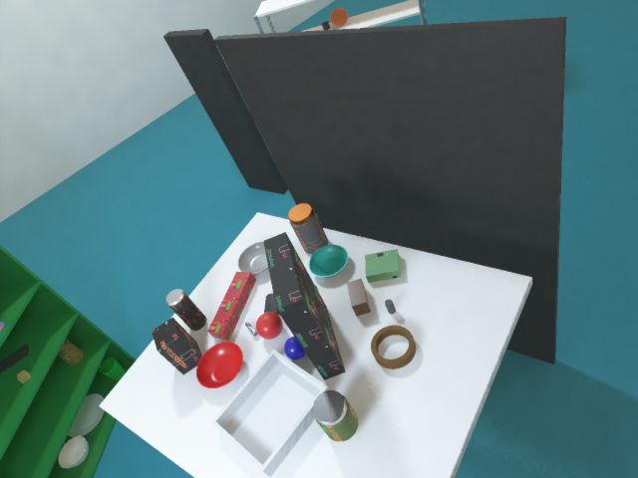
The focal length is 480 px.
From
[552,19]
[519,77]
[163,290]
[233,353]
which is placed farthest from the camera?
[163,290]

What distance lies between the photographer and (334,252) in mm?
1355

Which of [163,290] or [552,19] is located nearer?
[552,19]

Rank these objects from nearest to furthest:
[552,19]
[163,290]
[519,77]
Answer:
1. [552,19]
2. [519,77]
3. [163,290]

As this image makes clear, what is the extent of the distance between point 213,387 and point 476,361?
1.988 ft

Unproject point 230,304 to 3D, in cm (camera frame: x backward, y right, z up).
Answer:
(-130.9, -24.0, -17.7)

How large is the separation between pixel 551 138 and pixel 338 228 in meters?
0.866

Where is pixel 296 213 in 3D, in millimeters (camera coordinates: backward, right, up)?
(-1316, -61, 69)

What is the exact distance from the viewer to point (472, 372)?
1.006 meters

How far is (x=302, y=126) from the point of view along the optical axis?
1.423 metres

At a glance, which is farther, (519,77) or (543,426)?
(543,426)

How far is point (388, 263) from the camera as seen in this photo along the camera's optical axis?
4.072 feet

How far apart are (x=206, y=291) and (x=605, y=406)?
130.1cm

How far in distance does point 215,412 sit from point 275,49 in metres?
0.917

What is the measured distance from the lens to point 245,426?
1089 mm

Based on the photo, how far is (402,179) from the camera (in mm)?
1364

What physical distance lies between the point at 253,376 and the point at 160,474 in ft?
3.468

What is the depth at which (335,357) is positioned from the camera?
3.455 feet

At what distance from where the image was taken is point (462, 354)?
41.00 inches

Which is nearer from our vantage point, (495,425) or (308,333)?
(308,333)

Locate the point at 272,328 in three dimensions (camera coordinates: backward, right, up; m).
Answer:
(-1.193, -0.115, -0.221)

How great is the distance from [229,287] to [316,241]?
0.904 ft

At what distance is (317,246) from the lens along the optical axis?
1362 mm
